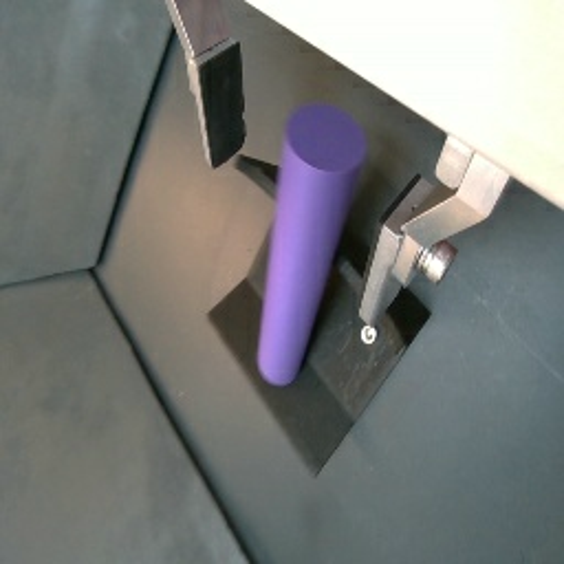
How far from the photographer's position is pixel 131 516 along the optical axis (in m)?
0.314

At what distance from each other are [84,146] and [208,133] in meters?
0.257

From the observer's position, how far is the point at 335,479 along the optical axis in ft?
0.858

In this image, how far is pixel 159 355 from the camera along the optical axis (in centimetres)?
36.0

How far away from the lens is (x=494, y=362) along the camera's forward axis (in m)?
0.201

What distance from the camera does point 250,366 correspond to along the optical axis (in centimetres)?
25.4

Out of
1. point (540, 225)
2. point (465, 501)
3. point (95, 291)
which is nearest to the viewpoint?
point (540, 225)

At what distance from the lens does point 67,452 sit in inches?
13.19

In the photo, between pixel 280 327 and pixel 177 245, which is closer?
pixel 280 327

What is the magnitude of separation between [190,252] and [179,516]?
0.602 feet

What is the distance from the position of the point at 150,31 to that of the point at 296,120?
24.3cm

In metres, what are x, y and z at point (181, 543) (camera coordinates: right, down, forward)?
(-0.084, 0.176, 0.305)

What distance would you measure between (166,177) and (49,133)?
12.2cm

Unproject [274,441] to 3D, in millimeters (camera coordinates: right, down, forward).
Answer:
(-1, 101, 290)

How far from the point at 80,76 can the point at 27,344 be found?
8.85 inches

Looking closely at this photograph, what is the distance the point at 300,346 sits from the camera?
21.5 centimetres

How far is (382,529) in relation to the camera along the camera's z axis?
24.5 centimetres

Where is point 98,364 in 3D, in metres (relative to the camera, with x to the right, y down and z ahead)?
(-0.191, 0.067, 0.367)

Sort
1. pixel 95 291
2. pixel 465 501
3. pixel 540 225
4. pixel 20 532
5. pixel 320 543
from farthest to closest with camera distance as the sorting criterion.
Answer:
pixel 95 291, pixel 20 532, pixel 320 543, pixel 465 501, pixel 540 225

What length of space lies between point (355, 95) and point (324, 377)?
0.151 meters

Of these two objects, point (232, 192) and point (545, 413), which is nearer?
point (545, 413)

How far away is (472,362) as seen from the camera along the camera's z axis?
20.7cm

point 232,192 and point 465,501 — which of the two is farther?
point 232,192
